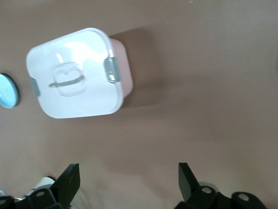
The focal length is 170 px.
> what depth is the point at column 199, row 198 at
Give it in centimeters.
9.7
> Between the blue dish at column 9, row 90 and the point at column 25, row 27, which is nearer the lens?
point at column 25, row 27
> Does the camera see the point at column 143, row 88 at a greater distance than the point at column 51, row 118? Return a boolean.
false
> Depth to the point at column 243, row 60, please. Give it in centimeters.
45.3
